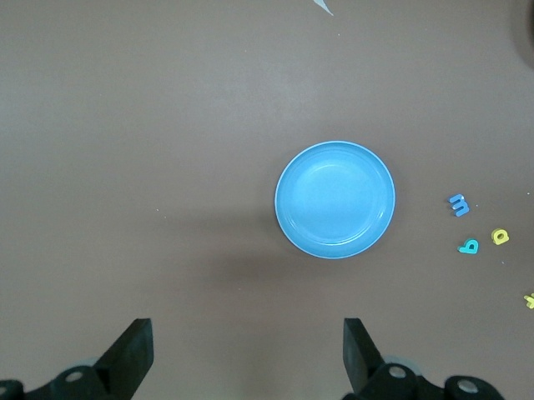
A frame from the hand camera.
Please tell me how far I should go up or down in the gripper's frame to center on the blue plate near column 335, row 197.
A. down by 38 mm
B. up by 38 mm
B
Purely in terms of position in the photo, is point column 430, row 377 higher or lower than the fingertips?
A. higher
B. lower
B
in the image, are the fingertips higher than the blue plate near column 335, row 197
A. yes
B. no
B
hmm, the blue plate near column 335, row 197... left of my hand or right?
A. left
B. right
B
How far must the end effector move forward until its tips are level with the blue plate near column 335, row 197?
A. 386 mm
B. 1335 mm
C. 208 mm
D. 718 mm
A
